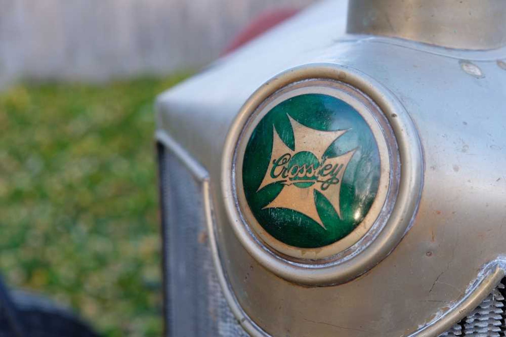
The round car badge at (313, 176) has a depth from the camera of 38 cm.
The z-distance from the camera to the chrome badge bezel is 37 cm.
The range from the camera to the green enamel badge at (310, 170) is 38 cm.
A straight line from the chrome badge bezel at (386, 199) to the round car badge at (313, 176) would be 3 cm long.
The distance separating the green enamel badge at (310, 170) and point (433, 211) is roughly 5 cm.
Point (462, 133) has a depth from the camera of 38 cm.
